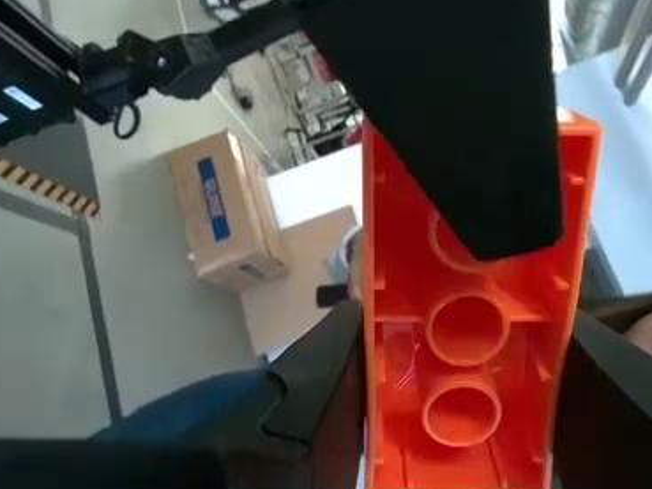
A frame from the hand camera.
Query: What depth would a depth sensor at the camera report for the spot at pixel (276, 300)?
Result: 3.57 meters or so.
Query: Between the spot at pixel (454, 156) and the brown cardboard box @ (228, 216), what's closest to the camera?
Result: The spot at pixel (454, 156) is closer.
Query: How far off is the spot at pixel (285, 276) from whoever took this picture?
Result: I'd say 3.62 meters.
Query: i need the depth for the spot at pixel (241, 295)
Result: About 3.61 meters from the camera.
